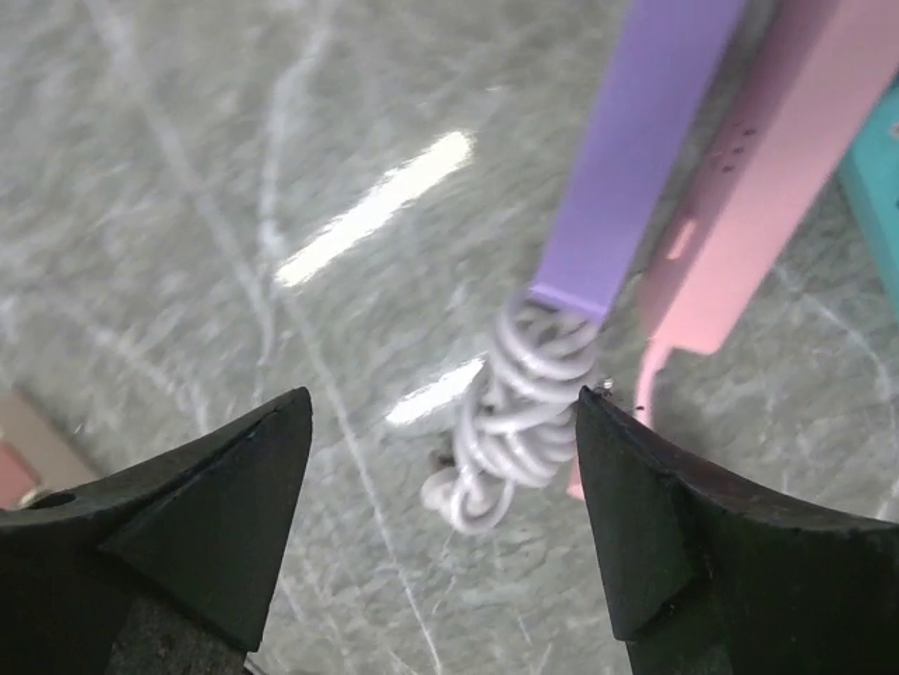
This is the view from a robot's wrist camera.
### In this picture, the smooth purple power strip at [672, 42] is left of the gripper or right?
right

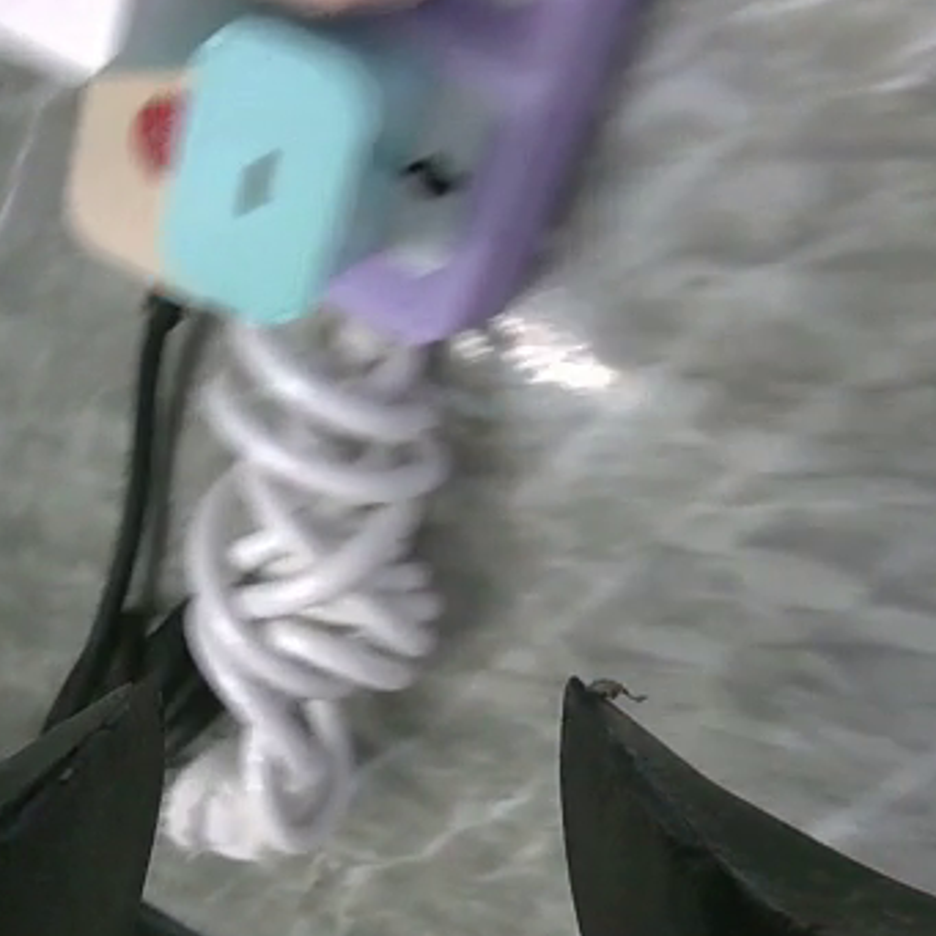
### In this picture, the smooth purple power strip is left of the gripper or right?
right

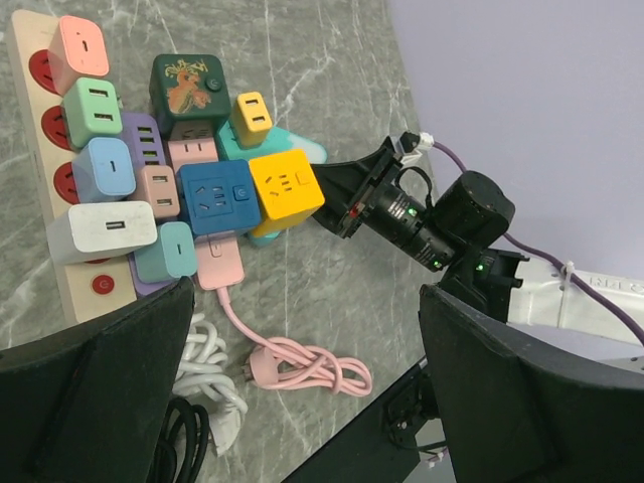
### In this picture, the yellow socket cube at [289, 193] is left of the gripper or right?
left

